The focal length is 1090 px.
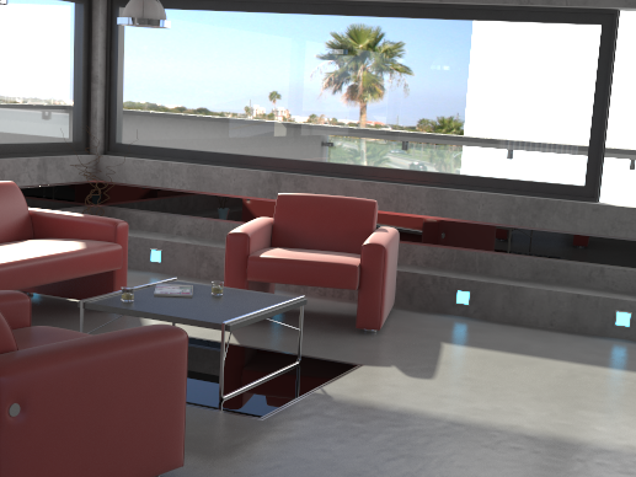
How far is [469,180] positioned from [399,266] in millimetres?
924

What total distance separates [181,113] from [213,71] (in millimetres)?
509

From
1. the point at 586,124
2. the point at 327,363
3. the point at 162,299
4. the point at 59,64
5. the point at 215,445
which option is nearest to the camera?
the point at 215,445

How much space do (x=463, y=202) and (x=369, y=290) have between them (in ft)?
5.39

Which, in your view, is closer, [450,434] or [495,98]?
[450,434]

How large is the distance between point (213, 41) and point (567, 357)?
178 inches

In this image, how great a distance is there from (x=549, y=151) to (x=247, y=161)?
108 inches

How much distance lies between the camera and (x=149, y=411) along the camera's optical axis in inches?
177

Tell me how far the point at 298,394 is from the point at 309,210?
8.70 feet

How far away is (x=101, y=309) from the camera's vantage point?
6.24m

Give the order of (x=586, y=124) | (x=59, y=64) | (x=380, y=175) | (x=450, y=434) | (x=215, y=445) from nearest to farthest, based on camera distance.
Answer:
1. (x=215, y=445)
2. (x=450, y=434)
3. (x=586, y=124)
4. (x=380, y=175)
5. (x=59, y=64)

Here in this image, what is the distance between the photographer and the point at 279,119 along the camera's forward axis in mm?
9844

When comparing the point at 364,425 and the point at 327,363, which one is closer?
the point at 364,425

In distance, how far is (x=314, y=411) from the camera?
19.2 feet

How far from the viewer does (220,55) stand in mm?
10023

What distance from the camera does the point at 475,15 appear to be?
8.96m

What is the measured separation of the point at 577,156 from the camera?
28.8ft

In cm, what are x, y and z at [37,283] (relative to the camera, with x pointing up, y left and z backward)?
(-29, 182, -714)

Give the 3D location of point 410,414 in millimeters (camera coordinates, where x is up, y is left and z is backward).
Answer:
(-960, -502, -5878)

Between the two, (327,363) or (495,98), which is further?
(495,98)

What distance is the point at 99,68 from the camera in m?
10.4

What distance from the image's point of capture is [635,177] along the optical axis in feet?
35.4

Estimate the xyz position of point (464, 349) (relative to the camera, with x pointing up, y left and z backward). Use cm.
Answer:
(-77, -102, -751)
